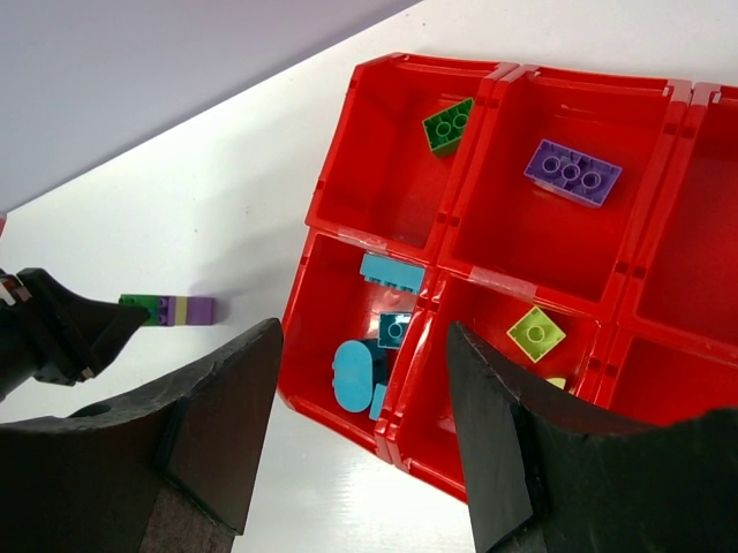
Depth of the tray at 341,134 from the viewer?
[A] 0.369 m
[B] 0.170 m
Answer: A
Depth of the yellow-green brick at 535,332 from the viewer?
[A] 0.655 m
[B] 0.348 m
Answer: B
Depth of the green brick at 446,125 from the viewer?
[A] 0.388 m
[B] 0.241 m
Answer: A
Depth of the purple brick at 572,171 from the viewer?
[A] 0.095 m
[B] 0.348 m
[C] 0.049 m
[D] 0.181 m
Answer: B
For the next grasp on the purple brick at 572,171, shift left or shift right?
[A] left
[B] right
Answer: B
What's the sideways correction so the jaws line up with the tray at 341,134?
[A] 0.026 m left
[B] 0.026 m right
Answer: A
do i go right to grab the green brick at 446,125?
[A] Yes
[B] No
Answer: A
